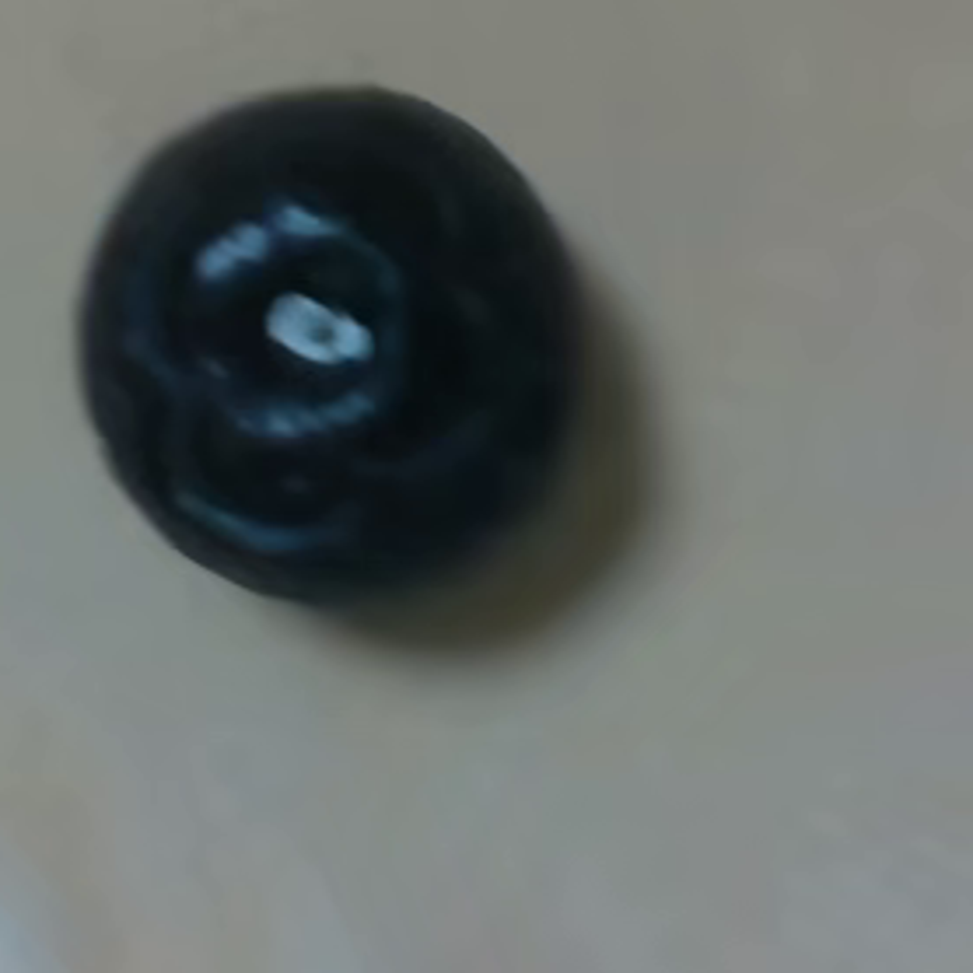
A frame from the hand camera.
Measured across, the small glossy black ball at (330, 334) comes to 0.055 m.
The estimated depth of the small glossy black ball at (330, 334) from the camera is 0.223 m.
